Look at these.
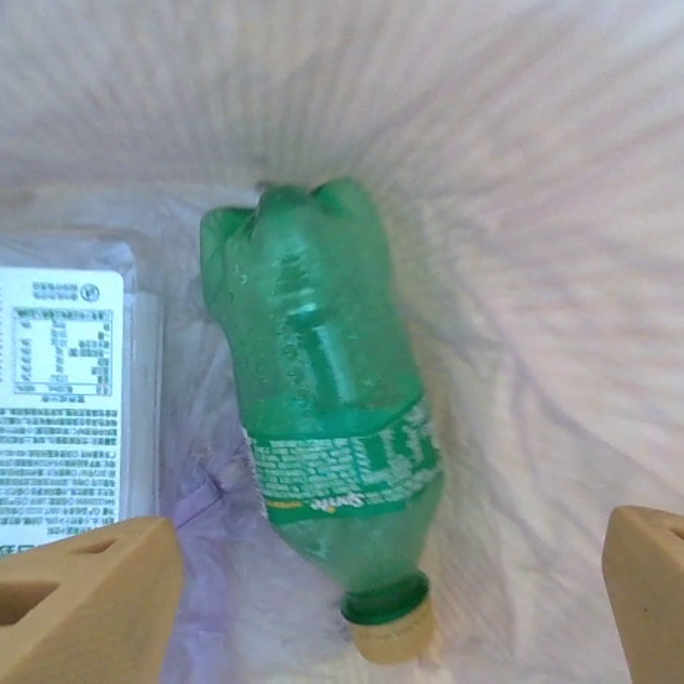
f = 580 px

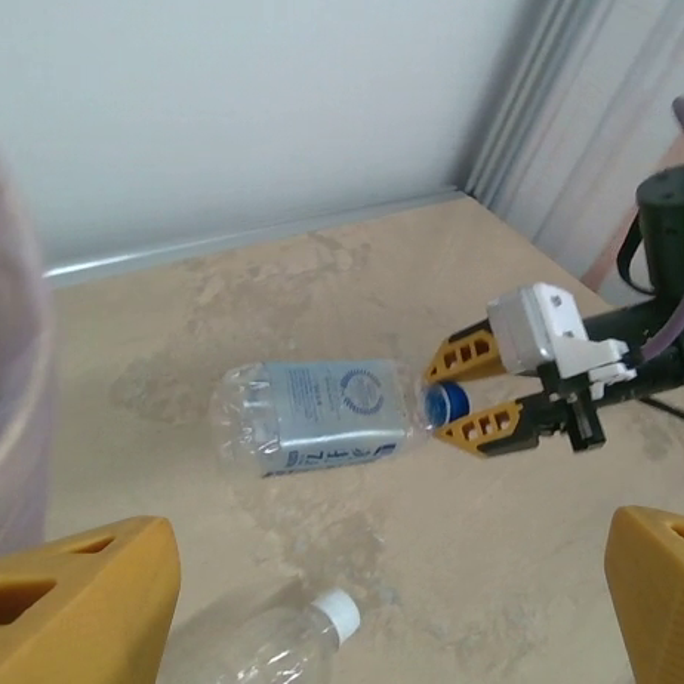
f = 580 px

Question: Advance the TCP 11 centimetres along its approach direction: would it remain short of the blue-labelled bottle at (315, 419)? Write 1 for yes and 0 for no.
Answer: 1

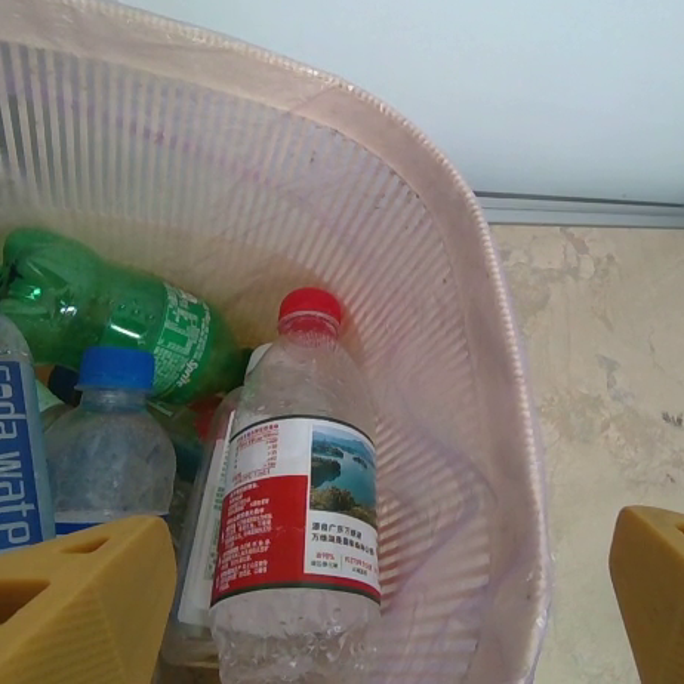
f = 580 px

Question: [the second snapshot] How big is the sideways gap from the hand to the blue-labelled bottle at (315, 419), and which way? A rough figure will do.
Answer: Left by 4 centimetres.

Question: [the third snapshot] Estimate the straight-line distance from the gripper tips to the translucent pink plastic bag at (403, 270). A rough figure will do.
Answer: 17 centimetres.

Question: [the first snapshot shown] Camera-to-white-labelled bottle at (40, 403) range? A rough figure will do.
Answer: 17 centimetres.

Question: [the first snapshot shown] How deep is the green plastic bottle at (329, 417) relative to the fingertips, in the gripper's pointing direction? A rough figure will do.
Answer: 7 centimetres.

